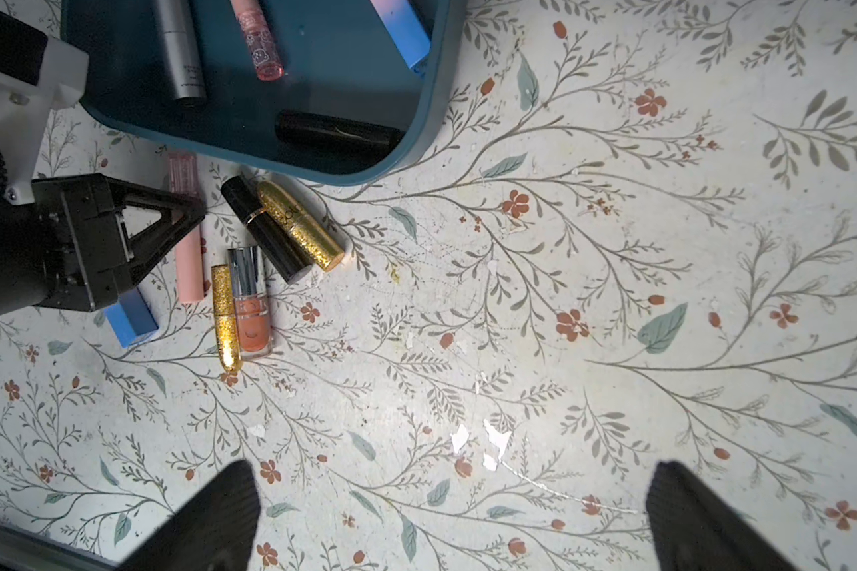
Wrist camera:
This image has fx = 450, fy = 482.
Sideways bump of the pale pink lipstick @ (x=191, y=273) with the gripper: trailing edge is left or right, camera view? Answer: Right.
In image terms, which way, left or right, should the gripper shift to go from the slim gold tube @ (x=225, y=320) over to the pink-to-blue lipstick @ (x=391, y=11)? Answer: Right.
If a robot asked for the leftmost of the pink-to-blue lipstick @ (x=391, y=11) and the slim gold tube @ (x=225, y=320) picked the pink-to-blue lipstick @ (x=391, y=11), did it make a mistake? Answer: Yes.
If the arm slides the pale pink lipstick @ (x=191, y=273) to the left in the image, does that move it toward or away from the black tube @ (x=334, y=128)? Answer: Away from.
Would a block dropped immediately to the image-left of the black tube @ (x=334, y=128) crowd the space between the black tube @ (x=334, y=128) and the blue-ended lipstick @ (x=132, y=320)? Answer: Yes.
